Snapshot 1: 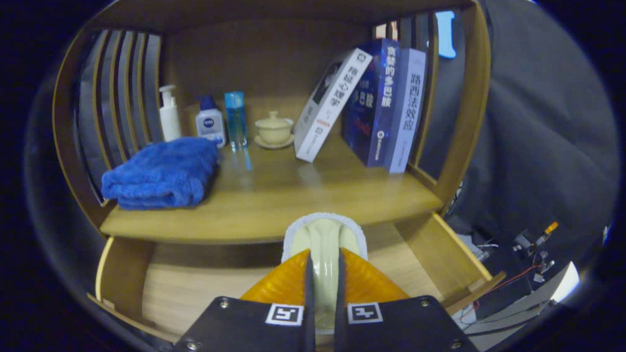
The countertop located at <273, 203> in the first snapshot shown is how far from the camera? The countertop located at <273, 203> in the first snapshot shown sits about 26.2 centimetres away.
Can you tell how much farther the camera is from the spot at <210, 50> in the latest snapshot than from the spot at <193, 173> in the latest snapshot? Roughly 10.5 centimetres farther from the camera.
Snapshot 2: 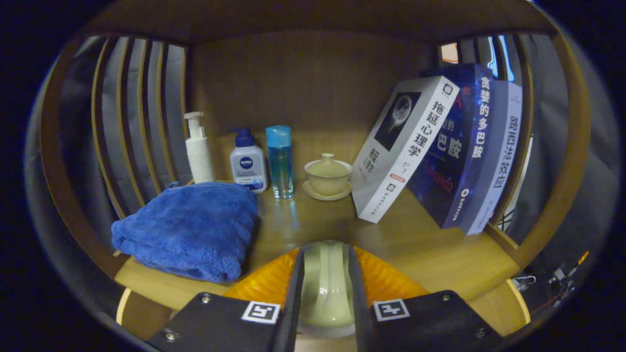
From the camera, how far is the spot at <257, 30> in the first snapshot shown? 33.9 centimetres, roughly.
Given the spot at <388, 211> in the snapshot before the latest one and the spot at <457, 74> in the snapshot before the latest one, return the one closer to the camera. The spot at <388, 211> in the snapshot before the latest one, by the look of it.
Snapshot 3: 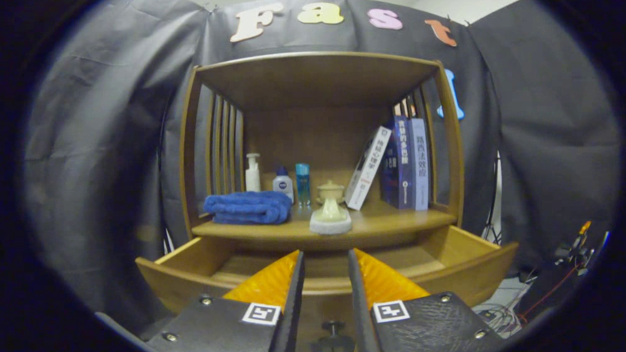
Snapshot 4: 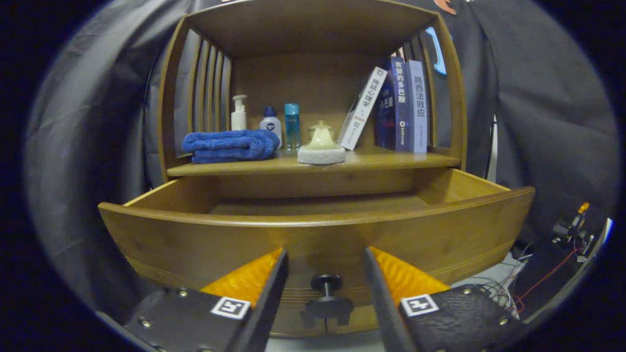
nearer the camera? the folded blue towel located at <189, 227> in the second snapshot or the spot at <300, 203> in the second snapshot Going with the folded blue towel located at <189, 227> in the second snapshot.
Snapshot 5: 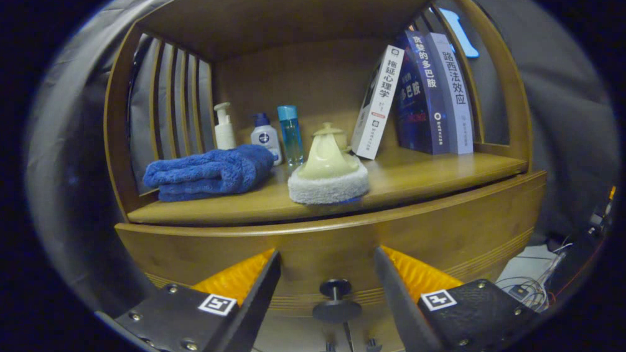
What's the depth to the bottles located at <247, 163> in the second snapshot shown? 34.8 centimetres.
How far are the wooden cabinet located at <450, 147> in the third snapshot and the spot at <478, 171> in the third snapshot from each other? That's roughly 62.6 centimetres.
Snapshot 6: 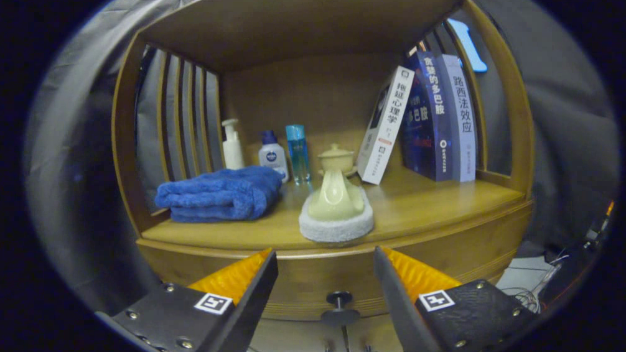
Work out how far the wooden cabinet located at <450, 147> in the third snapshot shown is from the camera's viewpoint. I'd say 33.8 centimetres.
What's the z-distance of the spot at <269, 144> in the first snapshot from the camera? Estimated at 40.9 centimetres.
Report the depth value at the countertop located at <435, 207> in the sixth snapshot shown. Around 20.3 centimetres.
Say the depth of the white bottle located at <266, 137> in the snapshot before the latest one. I'd say 43.9 centimetres.
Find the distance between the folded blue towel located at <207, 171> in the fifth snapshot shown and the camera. Roughly 21.9 centimetres.
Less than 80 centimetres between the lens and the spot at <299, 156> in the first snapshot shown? Yep.
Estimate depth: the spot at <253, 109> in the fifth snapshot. I'd estimate 49.2 centimetres.
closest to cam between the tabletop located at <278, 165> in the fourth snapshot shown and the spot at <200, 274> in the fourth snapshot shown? That would be the spot at <200, 274> in the fourth snapshot shown.
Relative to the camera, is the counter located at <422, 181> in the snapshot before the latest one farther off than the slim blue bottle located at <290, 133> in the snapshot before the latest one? Nope.
